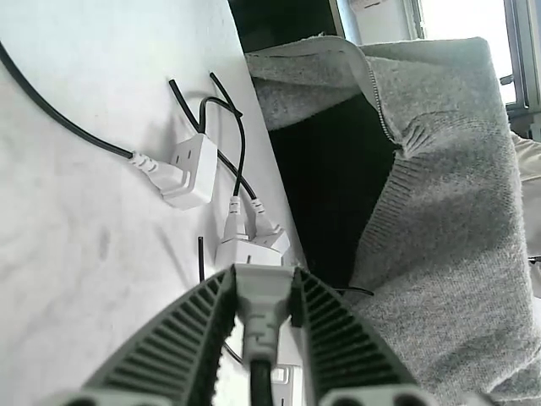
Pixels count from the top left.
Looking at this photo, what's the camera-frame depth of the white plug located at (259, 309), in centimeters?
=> 11.2 centimeters
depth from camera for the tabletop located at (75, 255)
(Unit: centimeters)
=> 18.0 centimeters
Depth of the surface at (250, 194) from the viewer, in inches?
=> 13.1 inches
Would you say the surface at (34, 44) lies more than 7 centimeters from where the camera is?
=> yes
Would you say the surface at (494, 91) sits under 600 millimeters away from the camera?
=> yes
